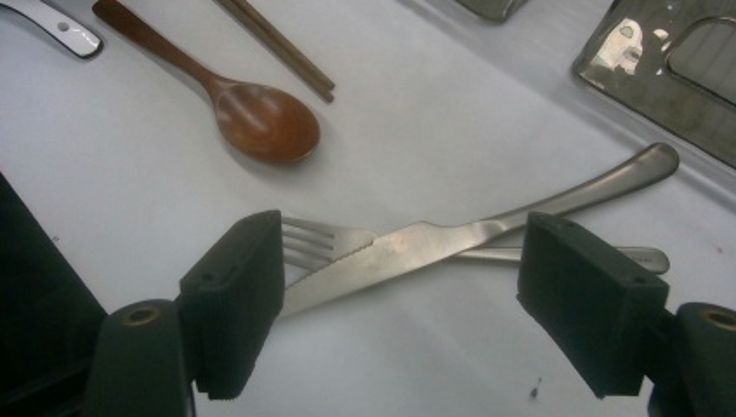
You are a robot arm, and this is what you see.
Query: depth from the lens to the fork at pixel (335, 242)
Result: 18.0 centimeters
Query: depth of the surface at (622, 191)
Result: 18.7 centimeters
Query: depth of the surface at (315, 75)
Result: 21.8 centimeters
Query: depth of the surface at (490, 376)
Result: 16.1 centimeters
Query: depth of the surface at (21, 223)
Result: 19.0 centimeters
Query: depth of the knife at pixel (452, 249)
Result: 17.4 centimeters
